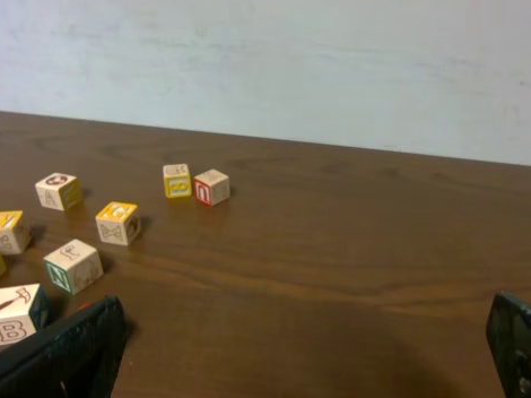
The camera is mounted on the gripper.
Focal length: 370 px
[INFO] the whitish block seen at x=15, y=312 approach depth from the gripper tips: 12.4 centimetres
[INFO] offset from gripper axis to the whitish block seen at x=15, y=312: 20.1 centimetres to the left, then 11.2 centimetres down
